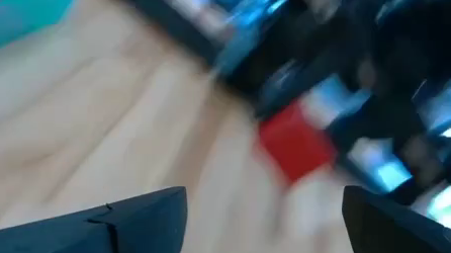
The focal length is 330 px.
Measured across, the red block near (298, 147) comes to 2.8cm.
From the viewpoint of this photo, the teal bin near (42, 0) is 31.6cm away.
